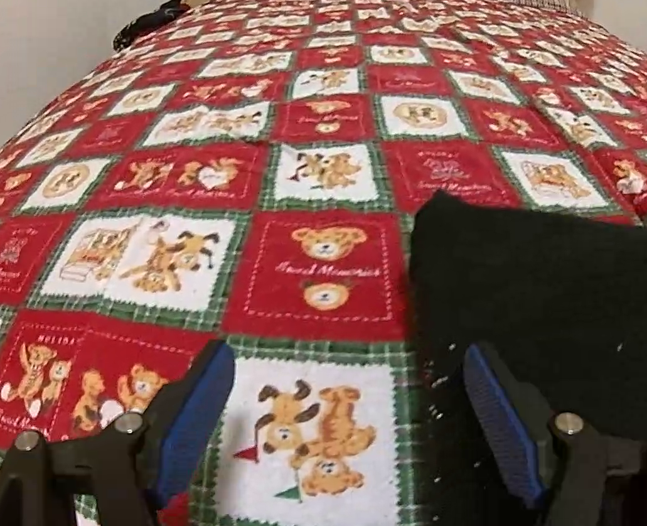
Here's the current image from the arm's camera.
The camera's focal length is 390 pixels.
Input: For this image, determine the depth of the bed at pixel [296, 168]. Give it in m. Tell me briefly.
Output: Looks like 0.287 m.
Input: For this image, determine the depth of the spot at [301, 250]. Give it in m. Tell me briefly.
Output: Looks like 0.223 m.
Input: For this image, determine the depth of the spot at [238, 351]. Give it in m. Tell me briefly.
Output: Looks like 0.179 m.
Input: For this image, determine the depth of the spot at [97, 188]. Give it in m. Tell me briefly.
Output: Looks like 0.288 m.
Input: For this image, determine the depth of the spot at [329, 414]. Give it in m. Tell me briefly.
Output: Looks like 0.155 m.
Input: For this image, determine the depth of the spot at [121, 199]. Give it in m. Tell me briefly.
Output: Looks like 0.274 m.
